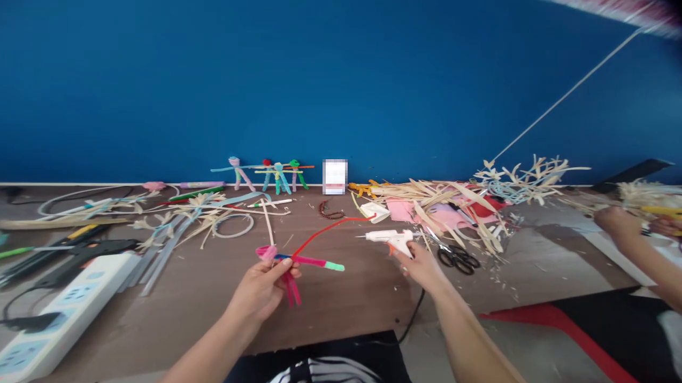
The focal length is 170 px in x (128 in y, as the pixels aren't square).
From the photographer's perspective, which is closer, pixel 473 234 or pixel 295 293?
pixel 295 293

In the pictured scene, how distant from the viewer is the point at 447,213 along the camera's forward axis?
1.792 feet

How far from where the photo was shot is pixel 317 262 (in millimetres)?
271

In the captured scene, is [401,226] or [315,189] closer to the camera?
[401,226]

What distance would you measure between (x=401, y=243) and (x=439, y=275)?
95mm

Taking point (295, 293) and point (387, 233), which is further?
point (387, 233)

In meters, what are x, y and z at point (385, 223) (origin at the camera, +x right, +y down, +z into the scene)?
(0.132, 0.125, 0.512)

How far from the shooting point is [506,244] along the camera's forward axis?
48.1cm

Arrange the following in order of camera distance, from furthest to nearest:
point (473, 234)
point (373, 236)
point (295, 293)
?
point (473, 234)
point (373, 236)
point (295, 293)

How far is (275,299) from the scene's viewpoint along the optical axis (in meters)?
0.27

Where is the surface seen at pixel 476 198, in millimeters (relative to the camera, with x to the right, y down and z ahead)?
(453, 29, 555)

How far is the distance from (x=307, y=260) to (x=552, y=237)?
77.4cm

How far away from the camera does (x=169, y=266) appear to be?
359 millimetres

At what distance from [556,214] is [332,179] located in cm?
84.8

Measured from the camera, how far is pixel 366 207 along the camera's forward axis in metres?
0.50

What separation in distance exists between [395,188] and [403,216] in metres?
0.15

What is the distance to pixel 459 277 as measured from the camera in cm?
39.6

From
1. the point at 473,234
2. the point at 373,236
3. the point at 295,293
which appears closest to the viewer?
the point at 295,293

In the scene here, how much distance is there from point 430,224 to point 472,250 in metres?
0.13

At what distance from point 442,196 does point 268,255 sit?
0.58 metres

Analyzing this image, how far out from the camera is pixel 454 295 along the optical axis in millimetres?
274

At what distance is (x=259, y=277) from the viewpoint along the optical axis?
0.844 ft

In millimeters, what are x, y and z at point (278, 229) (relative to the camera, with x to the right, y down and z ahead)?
(-159, 129, 456)
